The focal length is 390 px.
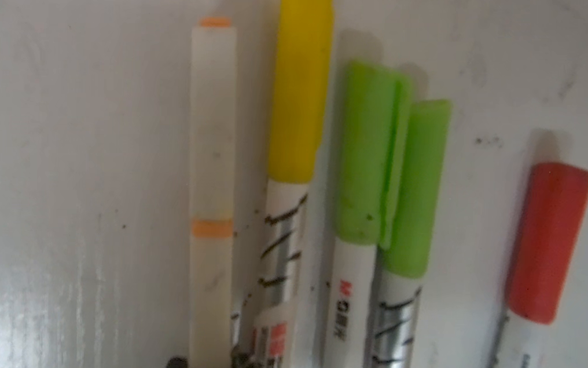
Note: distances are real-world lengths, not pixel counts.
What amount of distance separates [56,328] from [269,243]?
5.6 cm

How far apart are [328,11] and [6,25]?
0.227ft

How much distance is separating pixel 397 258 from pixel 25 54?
3.92 inches

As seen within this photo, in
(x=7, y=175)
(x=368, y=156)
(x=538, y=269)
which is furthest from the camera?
(x=538, y=269)

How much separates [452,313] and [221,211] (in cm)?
8.3

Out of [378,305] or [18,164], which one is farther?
[378,305]

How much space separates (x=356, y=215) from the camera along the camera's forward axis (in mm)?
101

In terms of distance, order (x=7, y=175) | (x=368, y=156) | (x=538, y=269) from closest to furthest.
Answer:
(x=7, y=175)
(x=368, y=156)
(x=538, y=269)

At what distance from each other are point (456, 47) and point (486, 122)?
22 mm

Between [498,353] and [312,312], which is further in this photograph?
[498,353]

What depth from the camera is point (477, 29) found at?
11.3cm

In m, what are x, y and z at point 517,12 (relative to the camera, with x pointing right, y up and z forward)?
(0.057, 0.043, 0.116)

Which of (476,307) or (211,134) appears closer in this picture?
(211,134)

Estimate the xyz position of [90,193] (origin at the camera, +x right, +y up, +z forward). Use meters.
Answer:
(-0.048, -0.002, 0.084)

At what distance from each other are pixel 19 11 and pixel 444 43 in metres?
0.10

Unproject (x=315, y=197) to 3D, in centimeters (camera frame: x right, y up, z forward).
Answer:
(0.5, -0.3, 10.7)

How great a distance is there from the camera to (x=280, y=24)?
0.09 meters

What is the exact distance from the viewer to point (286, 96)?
0.09m

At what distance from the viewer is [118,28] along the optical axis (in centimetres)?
7.8

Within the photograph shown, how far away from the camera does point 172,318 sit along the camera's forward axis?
99 millimetres

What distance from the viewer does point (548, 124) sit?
128 mm

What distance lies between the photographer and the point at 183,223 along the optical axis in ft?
0.31

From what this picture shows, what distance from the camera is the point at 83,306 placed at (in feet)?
0.29
